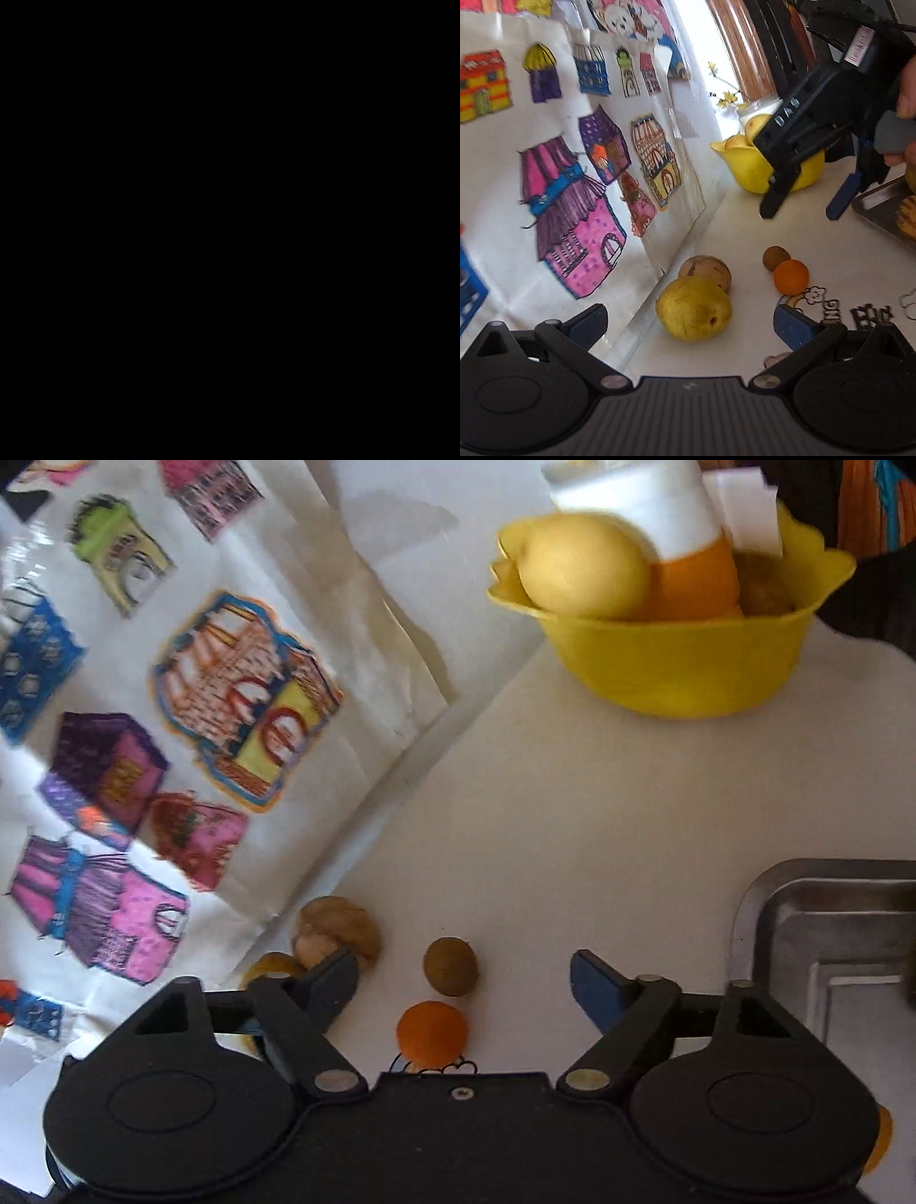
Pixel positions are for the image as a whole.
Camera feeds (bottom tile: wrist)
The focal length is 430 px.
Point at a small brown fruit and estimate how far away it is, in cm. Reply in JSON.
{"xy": [451, 967], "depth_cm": 19.8}
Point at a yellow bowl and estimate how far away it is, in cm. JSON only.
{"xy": [676, 660], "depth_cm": 16.4}
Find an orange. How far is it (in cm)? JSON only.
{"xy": [433, 1026], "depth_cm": 18.3}
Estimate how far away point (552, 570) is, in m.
0.142
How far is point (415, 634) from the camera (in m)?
0.240
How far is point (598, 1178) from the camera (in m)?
0.037
